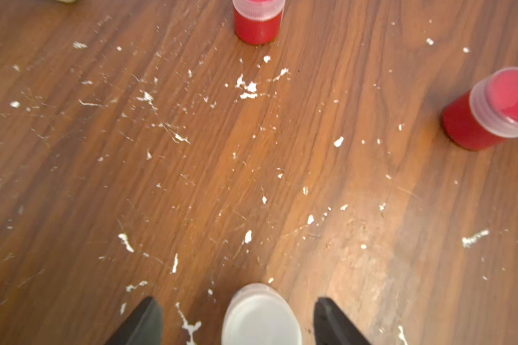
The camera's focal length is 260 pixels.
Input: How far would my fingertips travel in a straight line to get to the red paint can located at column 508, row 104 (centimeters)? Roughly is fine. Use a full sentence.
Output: The separation between the fingertips and the red paint can located at column 508, row 104 measures 17 cm.
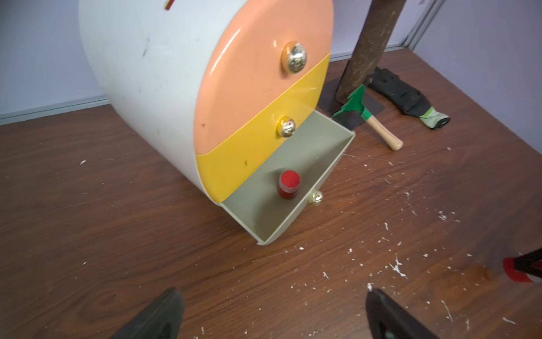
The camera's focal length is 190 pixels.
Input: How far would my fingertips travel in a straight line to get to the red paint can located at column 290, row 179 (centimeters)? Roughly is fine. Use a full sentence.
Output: The separation between the fingertips and the red paint can located at column 290, row 179 measures 21 cm.
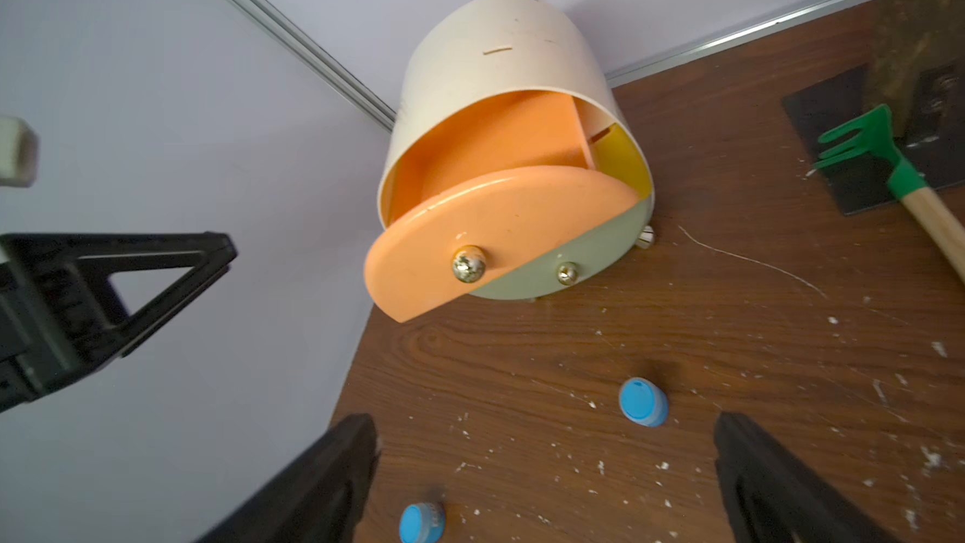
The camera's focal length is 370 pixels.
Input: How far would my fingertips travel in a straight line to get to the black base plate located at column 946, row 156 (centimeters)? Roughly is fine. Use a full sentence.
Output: The separation between the fingertips and the black base plate located at column 946, row 156 measures 40 cm.
